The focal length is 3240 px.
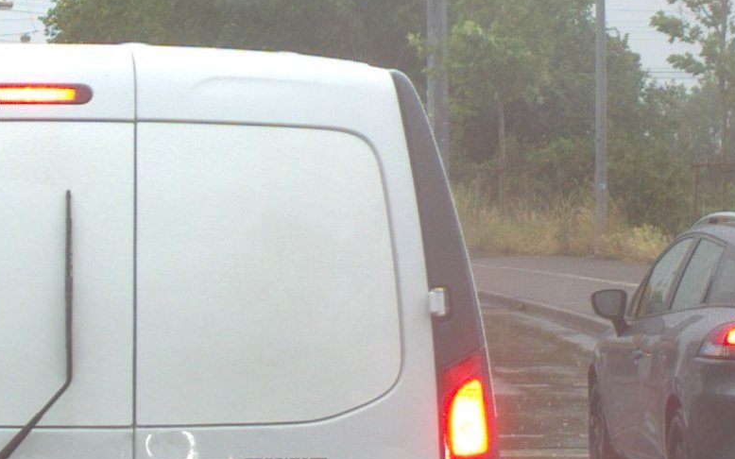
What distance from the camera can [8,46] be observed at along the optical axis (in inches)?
227

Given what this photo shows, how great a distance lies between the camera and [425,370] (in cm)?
587

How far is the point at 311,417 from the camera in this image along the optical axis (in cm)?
580

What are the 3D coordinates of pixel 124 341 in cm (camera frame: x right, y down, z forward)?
(-43, 20, 576)

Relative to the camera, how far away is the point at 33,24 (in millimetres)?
5747

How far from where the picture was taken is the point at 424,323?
231 inches

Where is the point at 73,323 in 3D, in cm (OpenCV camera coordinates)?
(-53, 17, 578)

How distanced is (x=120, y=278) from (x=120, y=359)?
149 millimetres

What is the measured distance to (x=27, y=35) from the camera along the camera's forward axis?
18.9 ft

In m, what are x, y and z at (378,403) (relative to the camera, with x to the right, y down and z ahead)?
(0.02, 0.31, 5.83)

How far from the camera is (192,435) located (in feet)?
18.8

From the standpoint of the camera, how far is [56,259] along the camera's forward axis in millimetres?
5770

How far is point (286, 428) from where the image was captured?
5.79m
